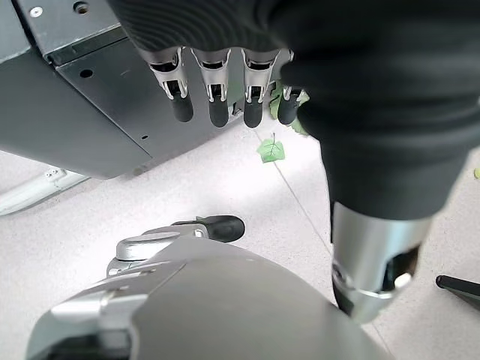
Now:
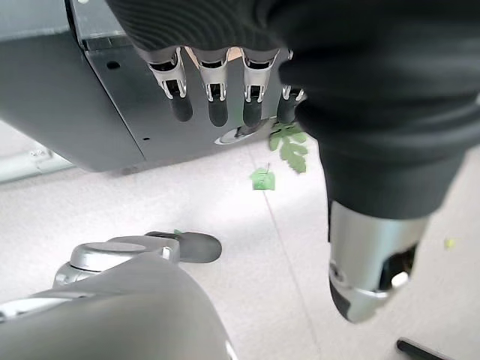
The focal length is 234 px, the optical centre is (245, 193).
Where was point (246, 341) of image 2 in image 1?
hidden
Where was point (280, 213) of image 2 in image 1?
[294, 179]
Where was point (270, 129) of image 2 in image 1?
[269, 97]
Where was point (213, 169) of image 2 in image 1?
[219, 151]
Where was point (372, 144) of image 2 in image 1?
on the gripper
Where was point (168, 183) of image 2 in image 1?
[179, 174]
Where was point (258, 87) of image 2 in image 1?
on the gripper
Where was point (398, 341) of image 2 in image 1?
[438, 277]
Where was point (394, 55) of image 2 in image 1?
on the gripper
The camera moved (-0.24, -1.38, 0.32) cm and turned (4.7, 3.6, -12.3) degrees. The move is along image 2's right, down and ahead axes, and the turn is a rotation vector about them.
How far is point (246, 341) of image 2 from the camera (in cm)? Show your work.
Match in image 1: hidden, so can't triangulate
Depth ≈ 53.3 cm
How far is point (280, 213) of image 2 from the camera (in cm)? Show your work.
Match in image 1: (294, 179)
Lens distortion: small
Without the rotation = (294, 179) rotated by (-4.7, -3.6, 12.3) degrees = (279, 207)
Parallax in y = 207 − 213 = -6 px, too small to triangulate
Depth ≈ 61.4 cm
